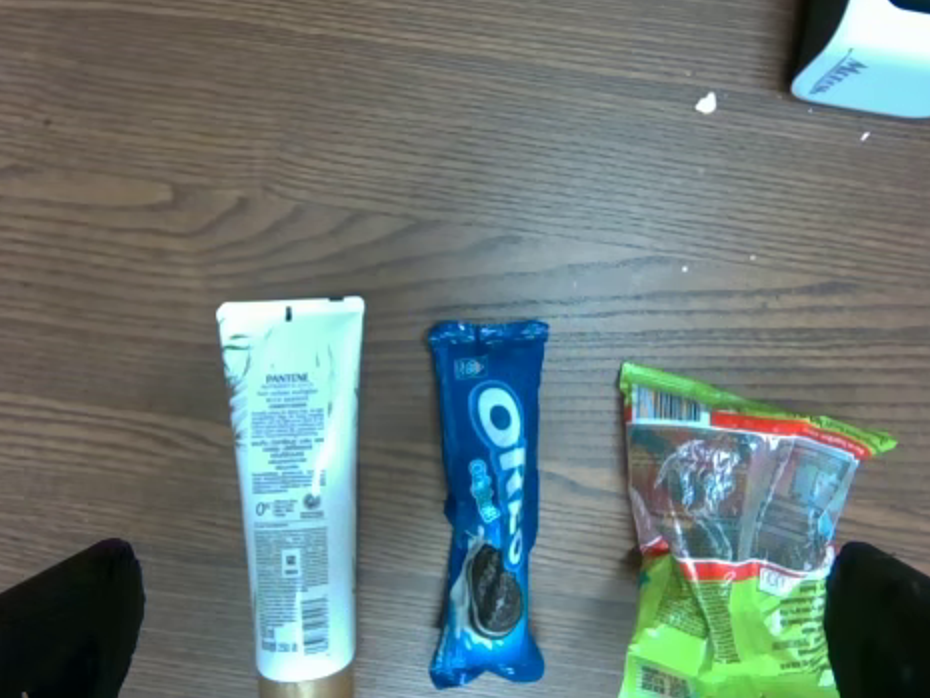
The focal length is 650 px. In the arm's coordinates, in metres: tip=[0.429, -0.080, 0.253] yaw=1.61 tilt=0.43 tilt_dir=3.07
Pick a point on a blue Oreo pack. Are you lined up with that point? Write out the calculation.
Blue Oreo pack: at (487, 357)
Spot straight below the gripper: (452, 402)
Gap right in the image: about 0.017 m
Gap up in the image: about 0.022 m
Image right, in the arm's axes = (cos(yaw), sin(yaw)) = (cos(1.61), sin(1.61)) = (-0.039, 0.999)
Image up, in the arm's axes = (-sin(yaw), cos(yaw)) = (-0.999, -0.039)
Move = gap right * image right + gap up * image up = 0.017 * (-0.039, 0.999) + 0.022 * (-0.999, -0.039) = (-0.023, 0.016) m
Goal = tip + move = (0.429, -0.080) + (-0.023, 0.016) = (0.406, -0.064) m
Length of the move = sqrt((-0.023)^2 + 0.016^2) = 0.028 m
Lined up (within 0.02 m)? 0.028 >= 0.02, so no
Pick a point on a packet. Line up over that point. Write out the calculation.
Packet: at (741, 467)
Spot straight below the gripper: (452, 402)
Gap right in the image: about 0.151 m
Gap up in the image: about -0.034 m
Image right, in the arm's axes = (cos(yaw), sin(yaw)) = (cos(1.61), sin(1.61)) = (-0.039, 0.999)
Image up, in the arm's axes = (-sin(yaw), cos(yaw)) = (-0.999, -0.039)
Move = gap right * image right + gap up * image up = 0.151 * (-0.039, 0.999) + (-0.034) * (-0.999, -0.039) = (0.028, 0.152) m
Goal = tip + move = (0.429, -0.080) + (0.028, 0.152) = (0.457, 0.072) m
Length of the move = sqrt(0.028^2 + 0.152^2) = 0.155 m
Already lined up (within 0.02 m)? 0.155 >= 0.02, so no
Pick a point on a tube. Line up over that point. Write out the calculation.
Tube: at (293, 339)
Spot straight below the gripper: (452, 402)
Gap right in the image: about -0.083 m
Gap up in the image: about 0.031 m
Image right, in the arm's axes = (cos(yaw), sin(yaw)) = (cos(1.61), sin(1.61)) = (-0.039, 0.999)
Image up, in the arm's axes = (-sin(yaw), cos(yaw)) = (-0.999, -0.039)
Move = gap right * image right + gap up * image up = -0.083 * (-0.039, 0.999) + 0.031 * (-0.999, -0.039) = (-0.028, -0.084) m
Goal = tip + move = (0.429, -0.080) + (-0.028, -0.084) = (0.401, -0.164) m
Length of the move = sqrt((-0.028)^2 + (-0.084)^2) = 0.089 m
Already lined up (within 0.02 m)? 0.089 >= 0.02, so no
